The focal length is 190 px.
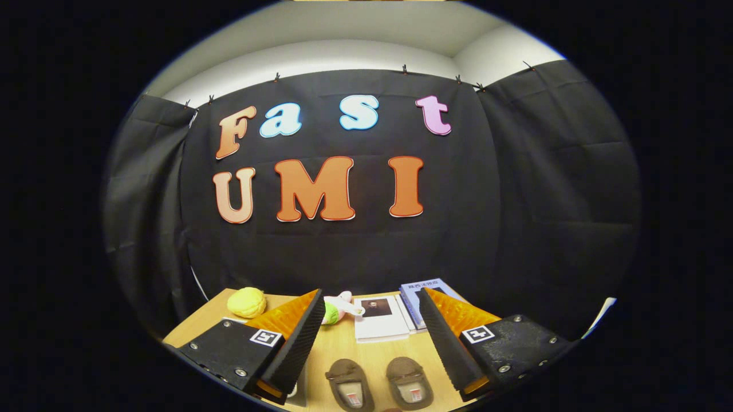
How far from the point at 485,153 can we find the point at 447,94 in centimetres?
46.2

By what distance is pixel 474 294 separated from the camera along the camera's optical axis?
88.3cm

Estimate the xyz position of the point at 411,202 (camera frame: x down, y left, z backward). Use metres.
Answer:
(-0.057, -0.183, -0.843)

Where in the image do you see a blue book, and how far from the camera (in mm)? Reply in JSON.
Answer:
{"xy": [413, 303], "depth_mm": 495}

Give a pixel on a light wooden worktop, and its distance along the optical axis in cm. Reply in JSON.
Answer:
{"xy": [366, 352], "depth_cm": 38.0}

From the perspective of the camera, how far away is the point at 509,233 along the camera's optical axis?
80.0 cm

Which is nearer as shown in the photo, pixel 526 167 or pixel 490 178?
pixel 526 167

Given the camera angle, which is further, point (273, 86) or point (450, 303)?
point (273, 86)

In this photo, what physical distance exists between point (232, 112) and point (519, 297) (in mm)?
2097

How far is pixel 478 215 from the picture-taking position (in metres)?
0.857

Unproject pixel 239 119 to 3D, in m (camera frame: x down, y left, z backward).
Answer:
(-0.636, 0.779, -0.766)

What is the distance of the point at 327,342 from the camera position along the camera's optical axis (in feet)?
1.403

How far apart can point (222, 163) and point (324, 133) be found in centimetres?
62.9

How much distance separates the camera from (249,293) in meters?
0.552

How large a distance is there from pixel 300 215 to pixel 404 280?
607mm

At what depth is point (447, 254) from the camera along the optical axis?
867mm

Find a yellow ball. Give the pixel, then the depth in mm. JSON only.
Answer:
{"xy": [246, 301], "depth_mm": 511}

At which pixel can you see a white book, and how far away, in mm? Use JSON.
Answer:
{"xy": [379, 319], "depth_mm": 515}

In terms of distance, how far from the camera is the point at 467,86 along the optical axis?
0.787 metres

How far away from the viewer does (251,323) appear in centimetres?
7.5

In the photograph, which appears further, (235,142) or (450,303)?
(235,142)
